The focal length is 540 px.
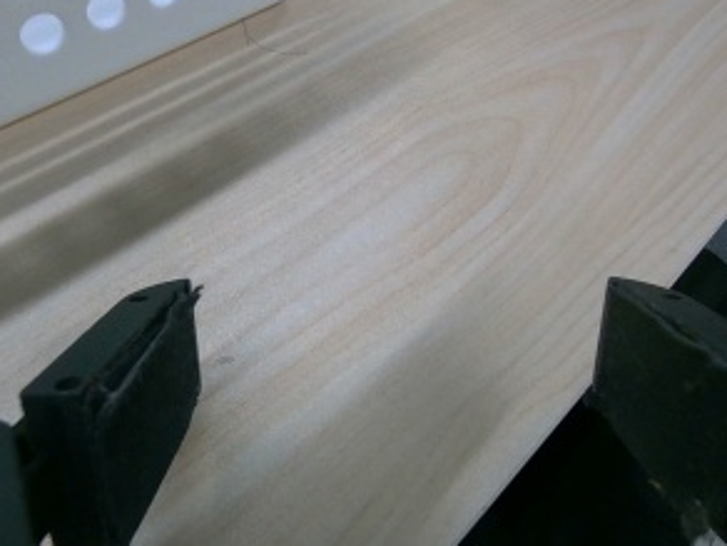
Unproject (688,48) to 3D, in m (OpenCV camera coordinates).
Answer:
(0.118, -0.081, 0.195)

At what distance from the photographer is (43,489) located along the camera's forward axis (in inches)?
2.38

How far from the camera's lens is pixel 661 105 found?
17.8 centimetres

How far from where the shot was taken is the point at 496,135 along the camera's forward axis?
157 mm

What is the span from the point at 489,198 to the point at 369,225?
3.5 cm

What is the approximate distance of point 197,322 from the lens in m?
0.115

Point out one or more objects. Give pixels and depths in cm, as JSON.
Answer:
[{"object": "white basket", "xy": [13, 56], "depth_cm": 11.2}]

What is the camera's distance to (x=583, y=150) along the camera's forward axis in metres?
0.161

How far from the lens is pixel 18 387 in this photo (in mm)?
102

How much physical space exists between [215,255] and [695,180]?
144 mm

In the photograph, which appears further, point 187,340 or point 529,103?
point 529,103

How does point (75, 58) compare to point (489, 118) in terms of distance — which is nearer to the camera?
point (75, 58)

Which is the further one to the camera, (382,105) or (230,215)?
(382,105)

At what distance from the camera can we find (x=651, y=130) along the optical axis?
0.563 feet

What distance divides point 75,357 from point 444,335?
0.080 m

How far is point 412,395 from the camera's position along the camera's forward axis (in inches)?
4.63

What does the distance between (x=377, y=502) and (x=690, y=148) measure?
5.80 inches

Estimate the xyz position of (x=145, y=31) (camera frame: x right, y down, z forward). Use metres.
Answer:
(-0.054, -0.060, 0.132)
